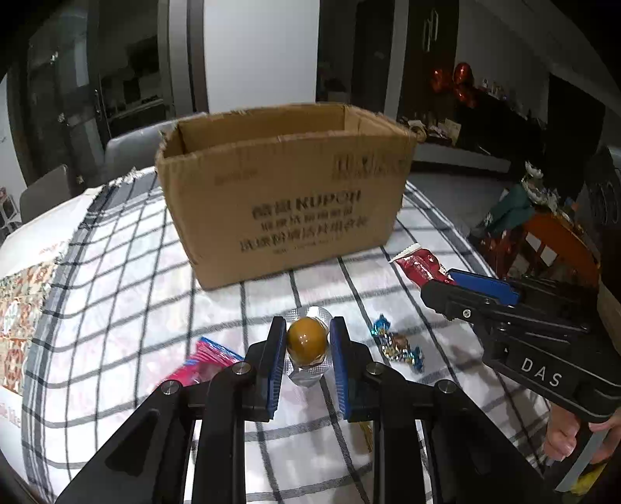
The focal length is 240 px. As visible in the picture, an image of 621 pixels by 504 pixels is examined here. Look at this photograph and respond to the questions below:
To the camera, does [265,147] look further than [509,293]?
Yes

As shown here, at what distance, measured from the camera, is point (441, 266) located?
147 mm

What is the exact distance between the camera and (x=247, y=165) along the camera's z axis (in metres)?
0.159

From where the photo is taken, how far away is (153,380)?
17.1 cm

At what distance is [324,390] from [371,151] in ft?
0.683

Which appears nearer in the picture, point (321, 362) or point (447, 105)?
point (321, 362)

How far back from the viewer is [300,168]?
178 millimetres

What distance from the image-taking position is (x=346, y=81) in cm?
266.3

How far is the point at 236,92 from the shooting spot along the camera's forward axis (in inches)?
39.00

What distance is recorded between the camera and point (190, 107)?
1037 millimetres

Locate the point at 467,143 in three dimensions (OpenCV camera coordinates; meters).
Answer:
(1.910, -1.441, 2.105)

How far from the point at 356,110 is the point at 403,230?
0.185m

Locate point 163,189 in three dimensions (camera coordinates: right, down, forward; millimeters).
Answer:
(-107, -55, 148)

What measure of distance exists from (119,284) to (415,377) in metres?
0.362

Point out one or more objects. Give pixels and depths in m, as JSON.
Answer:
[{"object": "open cardboard box", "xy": [283, 194], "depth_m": 0.190}, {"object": "pink packet", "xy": [206, 361], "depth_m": 0.170}, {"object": "checked tablecloth", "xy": [128, 271], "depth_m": 0.259}]

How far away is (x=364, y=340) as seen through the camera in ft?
0.701

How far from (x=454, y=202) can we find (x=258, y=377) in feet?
7.527

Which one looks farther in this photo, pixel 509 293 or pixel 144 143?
pixel 144 143
